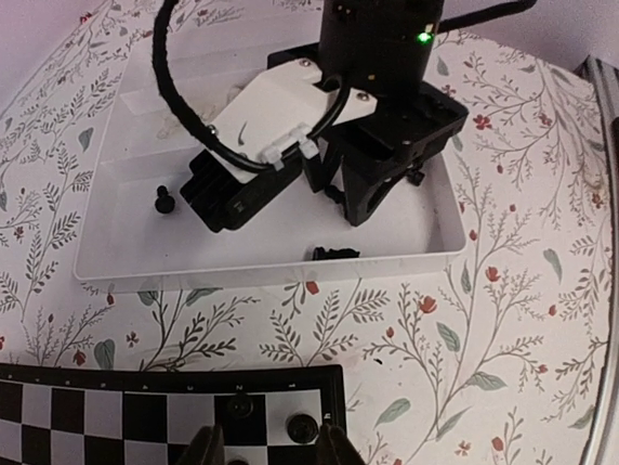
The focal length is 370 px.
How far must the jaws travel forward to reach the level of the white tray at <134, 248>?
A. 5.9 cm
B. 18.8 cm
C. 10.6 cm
B

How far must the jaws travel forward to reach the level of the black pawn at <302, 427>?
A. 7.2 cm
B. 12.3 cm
A

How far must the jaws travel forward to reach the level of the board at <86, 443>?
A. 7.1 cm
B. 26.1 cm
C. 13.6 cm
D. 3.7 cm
A

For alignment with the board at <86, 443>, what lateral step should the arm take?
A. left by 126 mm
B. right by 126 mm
A

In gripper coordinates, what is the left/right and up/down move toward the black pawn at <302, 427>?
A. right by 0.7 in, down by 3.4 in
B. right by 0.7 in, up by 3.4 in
A

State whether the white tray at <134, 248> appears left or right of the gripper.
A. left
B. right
A

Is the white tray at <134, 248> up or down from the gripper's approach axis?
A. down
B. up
A

